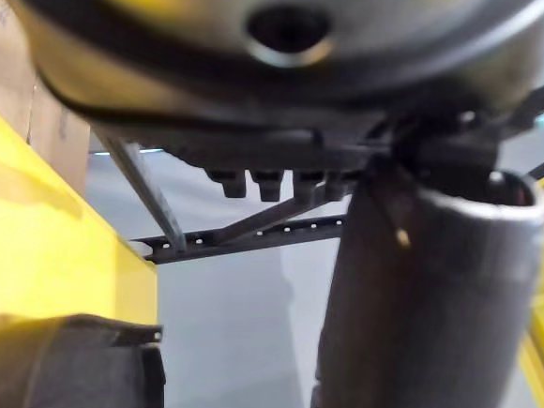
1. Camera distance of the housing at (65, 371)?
0.156 m
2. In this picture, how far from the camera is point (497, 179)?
0.049 m
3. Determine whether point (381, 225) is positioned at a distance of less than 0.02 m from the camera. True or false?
false
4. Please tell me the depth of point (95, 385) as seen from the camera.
0.177 m
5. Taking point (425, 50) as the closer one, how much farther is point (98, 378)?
0.139 m
